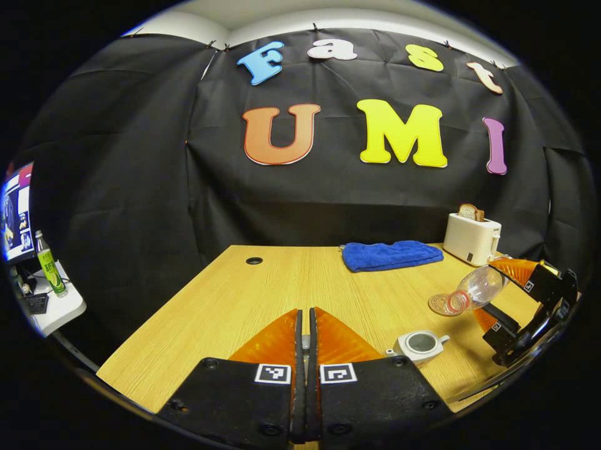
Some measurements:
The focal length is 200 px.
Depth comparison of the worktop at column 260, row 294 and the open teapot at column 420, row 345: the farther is the worktop.
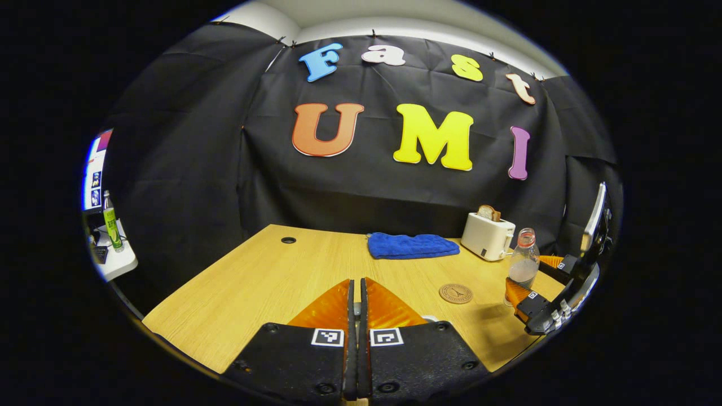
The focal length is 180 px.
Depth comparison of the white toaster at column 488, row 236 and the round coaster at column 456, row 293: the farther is the white toaster.
